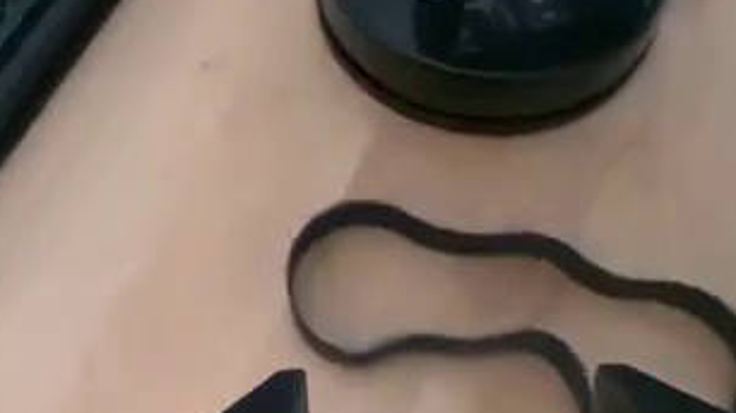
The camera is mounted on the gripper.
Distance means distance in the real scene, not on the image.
The distance separating point (559, 49) and point (640, 286) is roughly 8.0 cm.
The distance between the lens and point (475, 308) is 24.2 cm.
In this image, the depth of point (383, 399) is roughly 22.9 cm.
The camera sees point (280, 51) at a depth of 29.2 cm.
